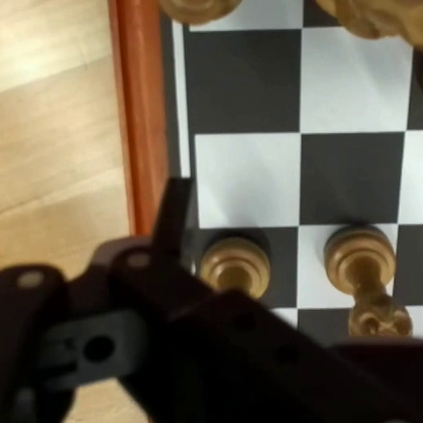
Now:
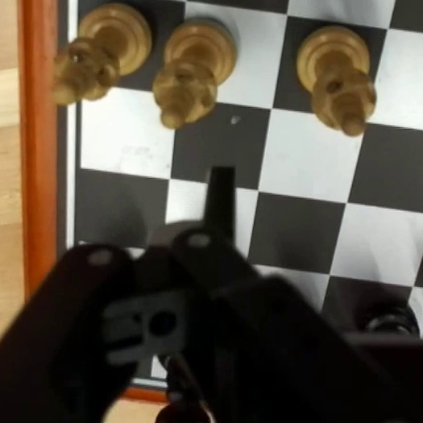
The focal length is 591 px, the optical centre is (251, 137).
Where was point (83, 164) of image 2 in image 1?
hidden
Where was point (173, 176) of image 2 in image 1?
hidden
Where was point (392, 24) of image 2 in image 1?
out of view
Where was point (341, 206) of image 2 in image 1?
out of view
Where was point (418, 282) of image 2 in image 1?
out of view
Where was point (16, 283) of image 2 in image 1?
out of view
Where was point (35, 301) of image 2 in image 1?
on the gripper
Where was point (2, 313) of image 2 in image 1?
out of view
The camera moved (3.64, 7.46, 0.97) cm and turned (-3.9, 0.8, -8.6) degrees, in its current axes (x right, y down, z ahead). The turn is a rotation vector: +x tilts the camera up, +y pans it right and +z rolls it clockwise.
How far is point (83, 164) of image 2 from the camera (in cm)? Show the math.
In image 1: hidden, so can't triangulate
Depth by eye: about 26.3 cm
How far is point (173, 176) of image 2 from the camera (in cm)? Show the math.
In image 1: hidden, so can't triangulate
Depth by eye: about 26.4 cm
